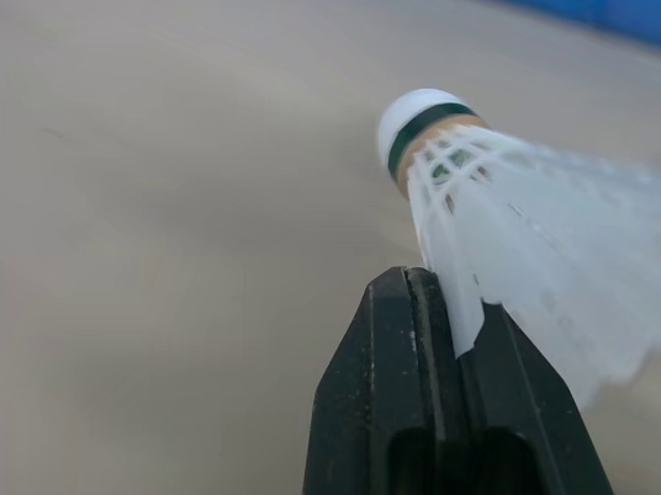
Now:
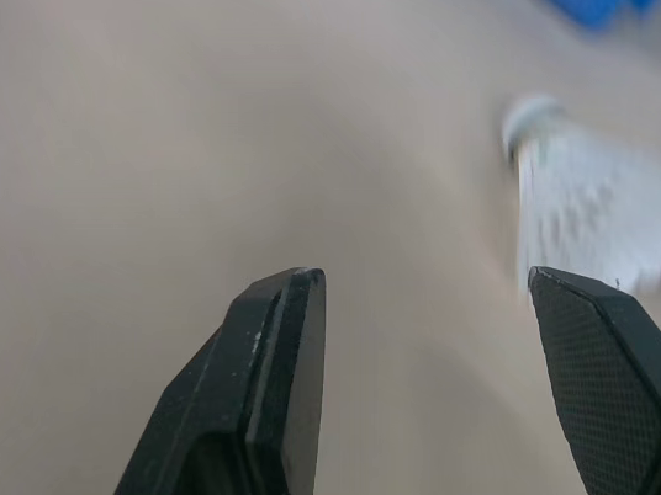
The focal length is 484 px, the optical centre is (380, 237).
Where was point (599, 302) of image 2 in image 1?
on the gripper
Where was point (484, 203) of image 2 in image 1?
out of view
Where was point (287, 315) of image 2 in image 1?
on the gripper
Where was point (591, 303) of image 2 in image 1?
on the gripper
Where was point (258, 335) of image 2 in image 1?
on the gripper
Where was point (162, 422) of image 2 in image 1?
on the gripper
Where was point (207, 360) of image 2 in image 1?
on the gripper
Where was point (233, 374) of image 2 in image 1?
on the gripper
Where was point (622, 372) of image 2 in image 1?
on the gripper
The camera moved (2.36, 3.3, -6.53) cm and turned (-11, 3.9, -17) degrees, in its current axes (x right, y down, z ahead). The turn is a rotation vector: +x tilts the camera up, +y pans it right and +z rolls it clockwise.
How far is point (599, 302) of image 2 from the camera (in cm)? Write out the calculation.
Same point in image 1: it moves with the camera, so can't triangulate
Estimated depth ≈ 7.4 cm
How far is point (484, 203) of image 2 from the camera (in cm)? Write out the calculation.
Same point in image 1: out of view, so can't triangulate
Estimated depth ≈ 18.7 cm
